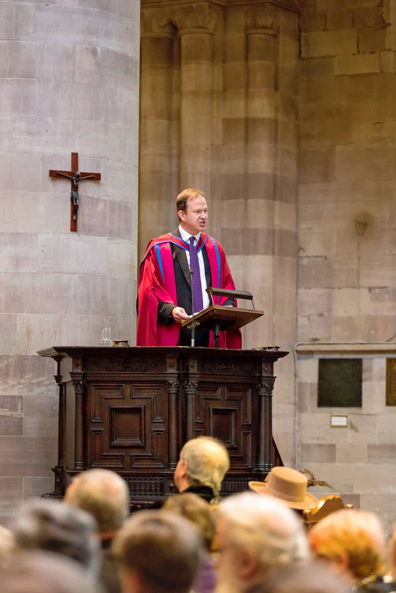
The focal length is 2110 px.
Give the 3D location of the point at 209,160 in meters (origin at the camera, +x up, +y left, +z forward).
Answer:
(1.69, -0.15, 26.09)

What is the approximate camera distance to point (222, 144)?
26234 mm

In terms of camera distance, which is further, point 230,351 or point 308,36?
point 308,36

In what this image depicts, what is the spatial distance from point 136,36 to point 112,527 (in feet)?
38.7

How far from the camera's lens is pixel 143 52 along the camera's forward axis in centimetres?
2658

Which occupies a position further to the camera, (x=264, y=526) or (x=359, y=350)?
(x=359, y=350)

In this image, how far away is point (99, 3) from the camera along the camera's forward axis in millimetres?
17734

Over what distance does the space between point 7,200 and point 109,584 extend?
438 inches

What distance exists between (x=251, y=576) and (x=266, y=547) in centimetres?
9

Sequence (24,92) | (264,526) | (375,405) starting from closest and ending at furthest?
(264,526) → (24,92) → (375,405)

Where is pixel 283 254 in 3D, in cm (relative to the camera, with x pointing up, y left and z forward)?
(52, -106, 2605)

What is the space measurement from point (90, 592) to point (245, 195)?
867 inches

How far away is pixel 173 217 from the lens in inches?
1040

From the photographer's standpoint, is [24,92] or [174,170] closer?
[24,92]

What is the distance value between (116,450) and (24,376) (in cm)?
284

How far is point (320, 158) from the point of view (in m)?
26.5

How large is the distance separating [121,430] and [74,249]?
323 centimetres

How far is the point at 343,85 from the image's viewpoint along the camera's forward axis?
26.3 metres

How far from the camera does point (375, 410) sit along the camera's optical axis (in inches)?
1002

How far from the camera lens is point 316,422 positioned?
84.4 feet

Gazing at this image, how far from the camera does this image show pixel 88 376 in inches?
581

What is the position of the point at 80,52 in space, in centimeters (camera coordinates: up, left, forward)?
(203, 98, 1756)

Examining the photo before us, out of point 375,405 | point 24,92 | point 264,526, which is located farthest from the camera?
point 375,405
